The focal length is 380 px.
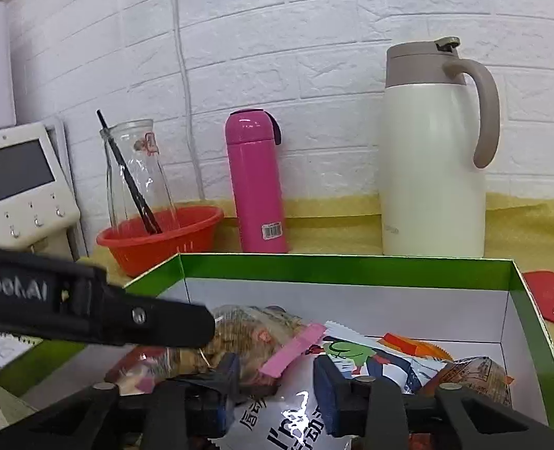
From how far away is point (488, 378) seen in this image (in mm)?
158

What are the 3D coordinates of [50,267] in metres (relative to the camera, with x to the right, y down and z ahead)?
(-0.057, 0.009, 0.086)

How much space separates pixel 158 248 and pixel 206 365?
1.063 feet

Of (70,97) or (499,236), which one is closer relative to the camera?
(499,236)

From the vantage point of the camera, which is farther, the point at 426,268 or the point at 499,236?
the point at 499,236

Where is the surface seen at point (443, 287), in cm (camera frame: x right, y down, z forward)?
(12.0, 4.2, 25.8)

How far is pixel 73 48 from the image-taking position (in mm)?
630

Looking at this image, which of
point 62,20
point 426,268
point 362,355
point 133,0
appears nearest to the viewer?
point 362,355

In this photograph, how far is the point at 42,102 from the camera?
2.255ft

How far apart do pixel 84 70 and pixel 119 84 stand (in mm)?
99

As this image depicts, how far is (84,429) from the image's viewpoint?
2.42 inches

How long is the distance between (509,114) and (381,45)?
19.8 centimetres

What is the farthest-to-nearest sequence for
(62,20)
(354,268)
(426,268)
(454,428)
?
(62,20)
(354,268)
(426,268)
(454,428)

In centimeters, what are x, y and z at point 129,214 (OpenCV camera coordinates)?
(-21.0, -1.8, 52.7)

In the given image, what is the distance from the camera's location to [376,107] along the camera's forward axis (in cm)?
50.8

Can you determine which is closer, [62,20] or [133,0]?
[133,0]

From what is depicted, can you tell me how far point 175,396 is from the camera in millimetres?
79

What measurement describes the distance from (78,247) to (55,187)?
0.474ft

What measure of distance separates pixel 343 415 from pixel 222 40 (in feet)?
1.89

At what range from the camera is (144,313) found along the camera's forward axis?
4.57 inches

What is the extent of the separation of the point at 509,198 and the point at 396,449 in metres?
0.51

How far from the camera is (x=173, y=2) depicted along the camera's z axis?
0.55 m

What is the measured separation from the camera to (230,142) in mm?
496
